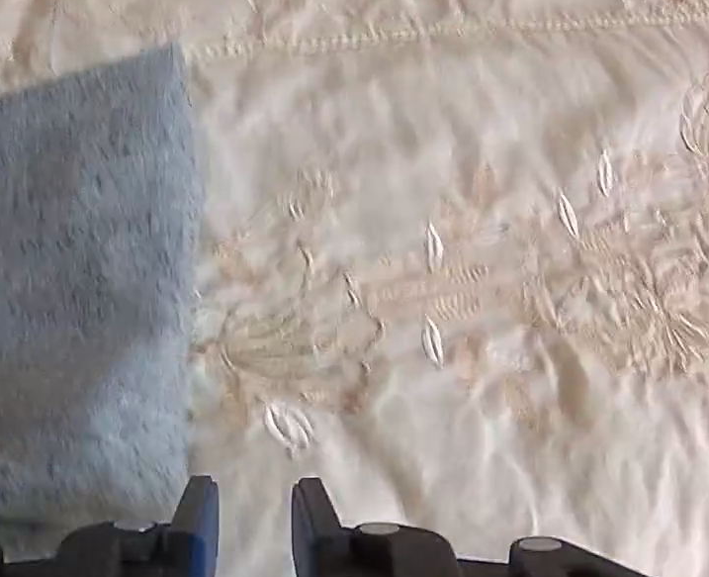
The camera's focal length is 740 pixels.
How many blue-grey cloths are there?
Just one
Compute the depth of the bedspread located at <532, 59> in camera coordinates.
Close to 0.296 metres.
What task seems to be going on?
A gripper seems to be handling or approaching a cloth laid on an embroidered fabric surface.
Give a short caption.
Blue-grey cloth on embroidered cream fabric
